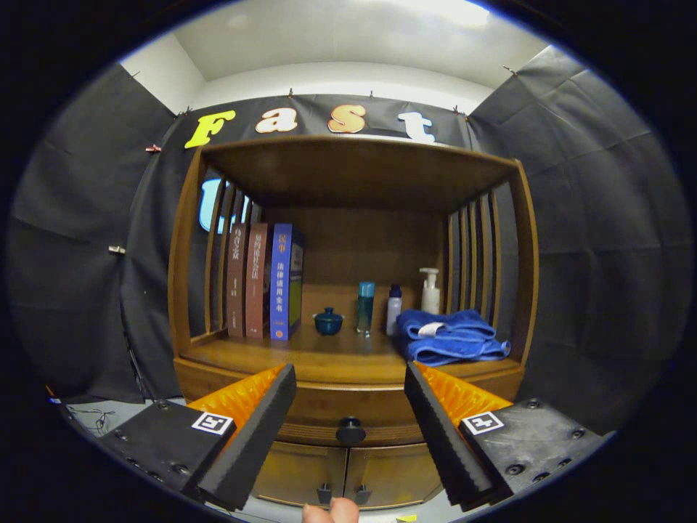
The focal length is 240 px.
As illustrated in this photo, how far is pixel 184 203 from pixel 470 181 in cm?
48.1

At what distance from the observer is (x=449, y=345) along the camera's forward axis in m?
0.31

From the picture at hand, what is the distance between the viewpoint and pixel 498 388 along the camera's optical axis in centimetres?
24.6

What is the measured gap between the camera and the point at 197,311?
34.05 inches

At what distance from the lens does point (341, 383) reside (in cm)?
26.8

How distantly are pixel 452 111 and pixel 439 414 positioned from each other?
62.74 inches

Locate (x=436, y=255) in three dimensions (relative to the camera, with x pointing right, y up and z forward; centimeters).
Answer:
(24.2, 2.1, 62.3)

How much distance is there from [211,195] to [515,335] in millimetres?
1166

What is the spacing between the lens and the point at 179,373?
0.796 feet

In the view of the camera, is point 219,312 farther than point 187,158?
No

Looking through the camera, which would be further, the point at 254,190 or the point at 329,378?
the point at 254,190

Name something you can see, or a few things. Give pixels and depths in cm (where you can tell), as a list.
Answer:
- drawer [348, 409]: 25.2 cm
- small lidded cup [328, 321]: 49.0 cm
- folded blue towel [451, 337]: 31.9 cm
- smaller bottle [393, 307]: 51.4 cm
- wooden cabinet [191, 276]
- pump bottle [430, 291]: 52.4 cm

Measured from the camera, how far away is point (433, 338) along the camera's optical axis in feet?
1.05

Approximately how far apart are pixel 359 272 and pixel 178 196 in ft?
3.22

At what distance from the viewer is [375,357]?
365 millimetres

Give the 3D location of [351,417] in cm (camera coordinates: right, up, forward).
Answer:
(0.2, -23.4, 24.9)

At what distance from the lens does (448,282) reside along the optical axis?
0.59 m

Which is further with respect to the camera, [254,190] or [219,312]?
[254,190]
